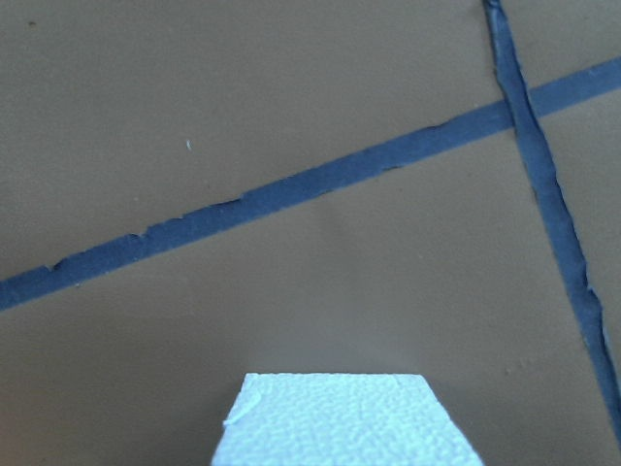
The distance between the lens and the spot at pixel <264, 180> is 152 millimetres.
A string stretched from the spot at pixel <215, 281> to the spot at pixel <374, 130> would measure 74 millimetres.
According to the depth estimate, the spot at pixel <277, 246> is 153 millimetres from the camera.
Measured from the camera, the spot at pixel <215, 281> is 154 millimetres away.
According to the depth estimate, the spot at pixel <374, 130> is 151 millimetres from the camera.
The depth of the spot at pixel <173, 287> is 154 millimetres.
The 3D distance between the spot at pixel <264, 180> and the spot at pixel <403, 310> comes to 65 millimetres.
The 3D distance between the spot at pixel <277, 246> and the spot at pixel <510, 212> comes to 79 millimetres.
